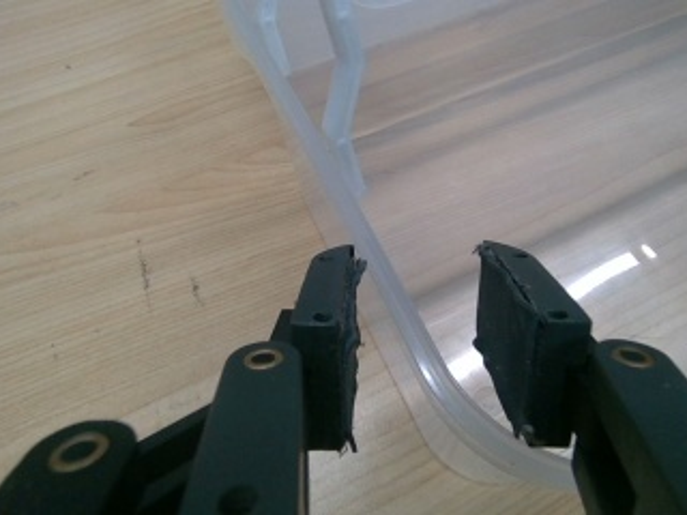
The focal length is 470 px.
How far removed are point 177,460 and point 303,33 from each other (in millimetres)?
281

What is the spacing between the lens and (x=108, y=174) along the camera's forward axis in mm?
254

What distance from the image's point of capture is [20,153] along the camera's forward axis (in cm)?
26.8

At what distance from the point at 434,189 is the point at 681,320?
12.2cm

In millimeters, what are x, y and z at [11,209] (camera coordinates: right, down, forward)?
(-171, -25, 249)

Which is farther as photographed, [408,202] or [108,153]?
[108,153]

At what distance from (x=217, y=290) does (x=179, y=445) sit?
153 millimetres

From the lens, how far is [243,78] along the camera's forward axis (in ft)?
0.926

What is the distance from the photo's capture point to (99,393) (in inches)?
7.73

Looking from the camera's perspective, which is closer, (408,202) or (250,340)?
(250,340)

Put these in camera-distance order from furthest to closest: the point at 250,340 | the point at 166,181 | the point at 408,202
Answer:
1. the point at 166,181
2. the point at 408,202
3. the point at 250,340

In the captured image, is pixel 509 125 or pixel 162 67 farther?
pixel 162 67

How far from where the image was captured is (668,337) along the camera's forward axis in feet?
0.599

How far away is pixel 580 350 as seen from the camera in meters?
0.072

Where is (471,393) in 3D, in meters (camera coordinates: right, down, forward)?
(0.050, 0.054, 0.181)

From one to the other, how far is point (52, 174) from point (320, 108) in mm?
149

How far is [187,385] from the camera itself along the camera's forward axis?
19.4cm

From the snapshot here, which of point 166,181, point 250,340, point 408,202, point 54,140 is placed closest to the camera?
point 250,340

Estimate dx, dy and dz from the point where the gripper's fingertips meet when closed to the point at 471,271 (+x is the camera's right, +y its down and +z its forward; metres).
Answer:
(0.041, -0.001, 0.094)

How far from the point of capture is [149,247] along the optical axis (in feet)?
0.752

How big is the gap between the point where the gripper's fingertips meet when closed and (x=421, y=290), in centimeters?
9.4

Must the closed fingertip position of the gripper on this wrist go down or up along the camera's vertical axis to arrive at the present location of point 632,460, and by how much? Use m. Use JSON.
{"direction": "down", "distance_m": 0.017}

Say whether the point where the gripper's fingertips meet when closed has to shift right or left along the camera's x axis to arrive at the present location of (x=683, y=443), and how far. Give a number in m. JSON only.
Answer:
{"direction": "right", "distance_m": 0.023}

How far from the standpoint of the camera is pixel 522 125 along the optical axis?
0.246 metres

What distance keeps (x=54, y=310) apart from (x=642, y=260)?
0.873 ft

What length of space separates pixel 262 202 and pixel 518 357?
0.581ft

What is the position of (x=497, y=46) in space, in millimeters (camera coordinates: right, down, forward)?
(94, -129, 279)
